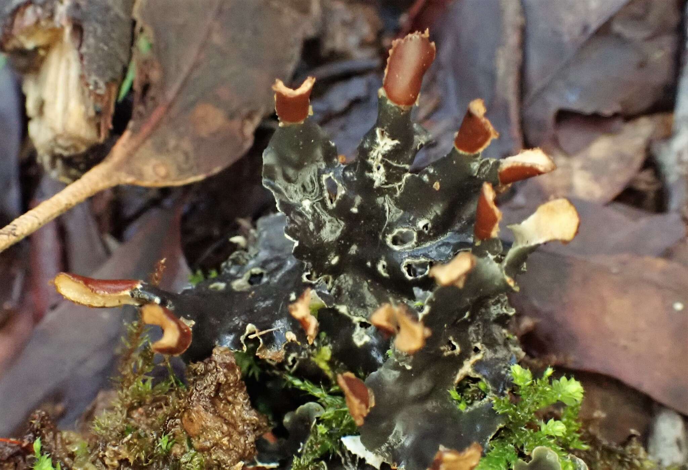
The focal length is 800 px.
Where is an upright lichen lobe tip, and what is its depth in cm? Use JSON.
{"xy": [408, 67], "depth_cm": 5.6}
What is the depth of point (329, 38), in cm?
9.3
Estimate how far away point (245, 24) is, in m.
0.079
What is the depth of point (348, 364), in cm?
6.3
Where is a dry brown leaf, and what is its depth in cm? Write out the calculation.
Position in the image: (604, 161)
Opposite edges: (545, 194), (670, 123)
Span in the image = sqrt((670 - 545)^2 + (194 - 123)^2) = 144 px
Real span: about 1.4 cm
Distance from the camera = focal length * real span / span in the image = 800 * 1.4 / 144 = 7.8 cm
